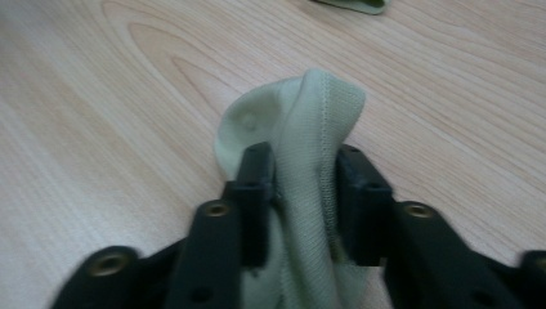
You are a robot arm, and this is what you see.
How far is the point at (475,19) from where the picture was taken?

16.7 cm.

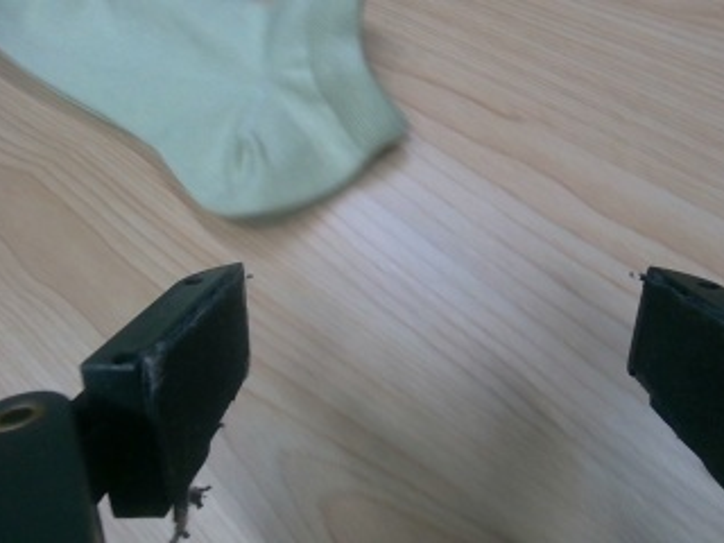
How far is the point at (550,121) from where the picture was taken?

16.4 cm.

